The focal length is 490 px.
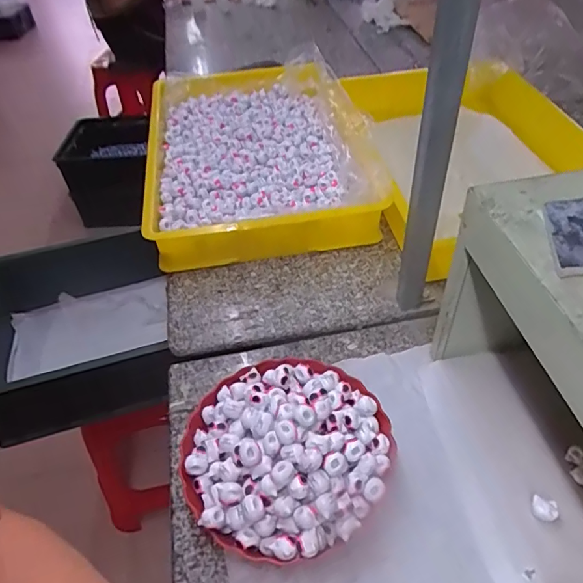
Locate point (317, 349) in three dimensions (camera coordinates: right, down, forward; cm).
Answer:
(3.9, 8.7, 73.0)

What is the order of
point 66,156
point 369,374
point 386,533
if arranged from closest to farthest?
point 386,533 → point 369,374 → point 66,156

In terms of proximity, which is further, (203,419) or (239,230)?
(239,230)

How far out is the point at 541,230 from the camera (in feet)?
1.443

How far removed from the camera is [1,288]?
1085mm

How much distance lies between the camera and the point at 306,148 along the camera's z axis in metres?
1.008

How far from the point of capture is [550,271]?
40.5 cm

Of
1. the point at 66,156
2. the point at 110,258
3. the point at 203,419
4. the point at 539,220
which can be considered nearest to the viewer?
the point at 539,220

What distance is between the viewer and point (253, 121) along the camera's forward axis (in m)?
1.104

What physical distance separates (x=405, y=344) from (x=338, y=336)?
100 mm

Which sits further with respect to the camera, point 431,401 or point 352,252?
point 352,252

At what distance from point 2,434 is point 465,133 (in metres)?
1.088

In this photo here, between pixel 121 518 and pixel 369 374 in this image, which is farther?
pixel 121 518

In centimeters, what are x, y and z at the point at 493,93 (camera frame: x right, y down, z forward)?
(46.7, -45.8, 113.1)

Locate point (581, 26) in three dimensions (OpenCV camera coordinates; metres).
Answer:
(0.755, -0.691, 1.276)

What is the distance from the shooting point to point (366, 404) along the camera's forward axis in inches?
23.51

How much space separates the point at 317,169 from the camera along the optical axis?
952 millimetres

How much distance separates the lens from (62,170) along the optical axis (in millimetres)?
2350

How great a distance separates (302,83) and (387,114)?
0.736ft

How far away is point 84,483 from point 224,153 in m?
1.076

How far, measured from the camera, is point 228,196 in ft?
2.943

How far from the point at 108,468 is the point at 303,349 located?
2.129 feet

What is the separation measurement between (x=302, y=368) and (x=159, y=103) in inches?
31.60
